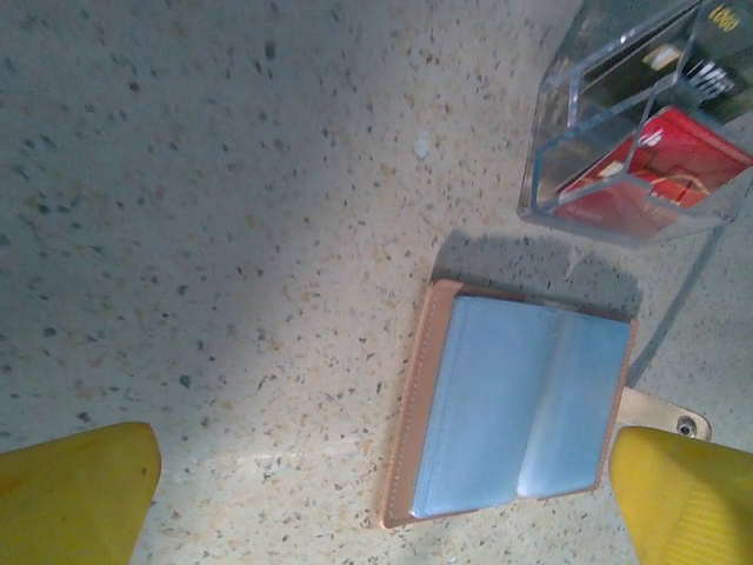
Operator: I want to point straight at the red credit card. In my camera view, up or down?
Robot: up
Operator: Looking down from my wrist, is the red credit card off to my left?
Robot: no
Operator: What's the camera's distance to the red credit card in millimetres?
Robot: approx. 195 mm
